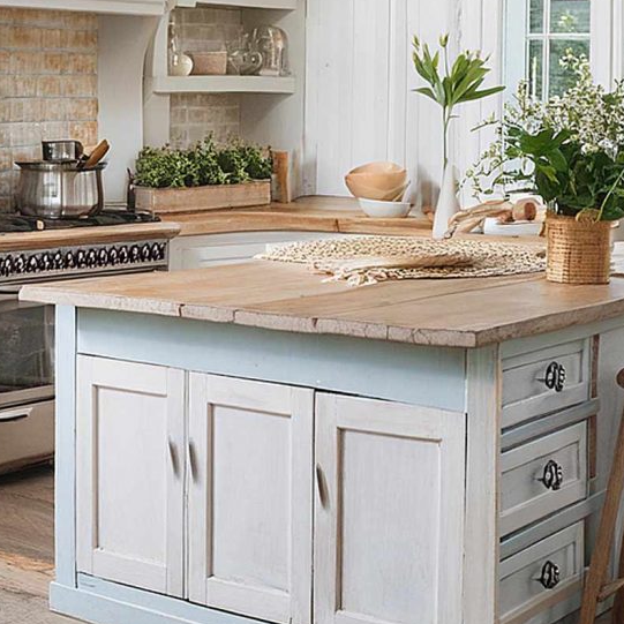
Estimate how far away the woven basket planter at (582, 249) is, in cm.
423.8
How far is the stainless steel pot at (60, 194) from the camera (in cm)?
596.5
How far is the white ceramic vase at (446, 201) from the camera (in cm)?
668.8
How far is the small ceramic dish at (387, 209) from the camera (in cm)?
703.9
